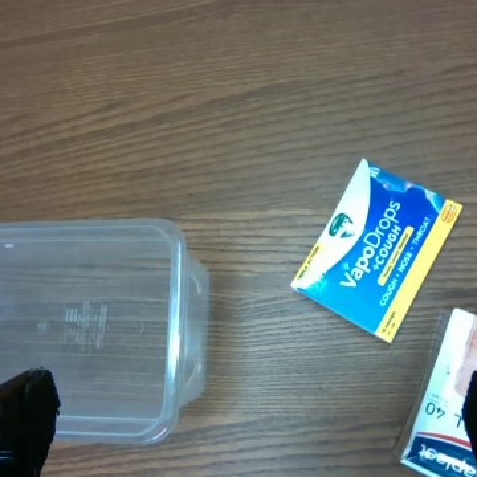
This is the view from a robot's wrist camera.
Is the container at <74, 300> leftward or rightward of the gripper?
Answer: Left.
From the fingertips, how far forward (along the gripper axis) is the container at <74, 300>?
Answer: 25 centimeters.
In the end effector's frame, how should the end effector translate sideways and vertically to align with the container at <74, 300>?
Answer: Left by 16 centimeters, then down by 14 centimeters.
